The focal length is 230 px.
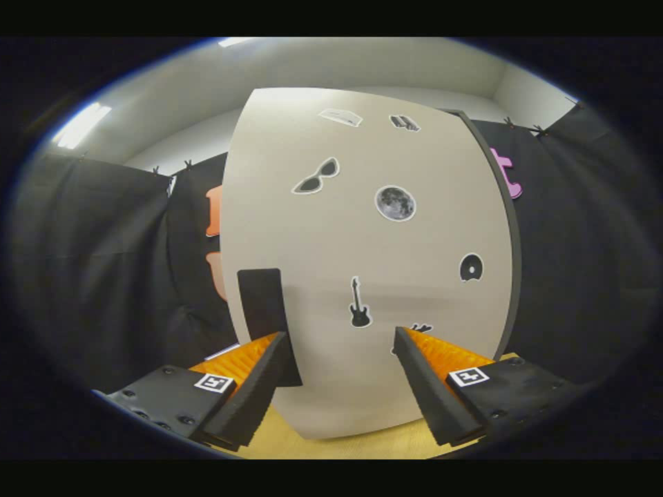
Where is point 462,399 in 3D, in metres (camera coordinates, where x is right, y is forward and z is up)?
(0.051, 0.058, -0.067)

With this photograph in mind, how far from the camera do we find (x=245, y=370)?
0.093 meters

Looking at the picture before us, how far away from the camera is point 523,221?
0.581 metres

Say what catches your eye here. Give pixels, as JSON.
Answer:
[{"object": "yellow tabletop", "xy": [339, 445]}, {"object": "guitar", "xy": [358, 313]}, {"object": "pale cabinet door", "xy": [367, 262]}, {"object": "moon", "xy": [395, 204]}]

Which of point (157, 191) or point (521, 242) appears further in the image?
point (157, 191)

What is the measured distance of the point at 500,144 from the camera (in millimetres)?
600

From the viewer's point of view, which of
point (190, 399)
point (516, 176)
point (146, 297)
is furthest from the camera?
point (146, 297)

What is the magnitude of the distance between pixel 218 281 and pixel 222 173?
2.032 feet

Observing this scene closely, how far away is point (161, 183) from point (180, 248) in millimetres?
508

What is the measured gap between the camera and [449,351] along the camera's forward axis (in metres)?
0.103

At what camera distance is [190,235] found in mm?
1006

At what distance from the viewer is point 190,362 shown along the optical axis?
36.43 inches

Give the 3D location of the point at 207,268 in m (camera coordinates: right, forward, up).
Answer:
(-0.593, 0.965, -0.102)

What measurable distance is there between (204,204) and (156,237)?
0.360 metres

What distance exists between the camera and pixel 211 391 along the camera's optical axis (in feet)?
0.208

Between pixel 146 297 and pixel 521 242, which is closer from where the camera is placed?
pixel 521 242

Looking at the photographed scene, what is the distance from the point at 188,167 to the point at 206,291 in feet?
2.877

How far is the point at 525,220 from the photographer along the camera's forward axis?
22.71 inches
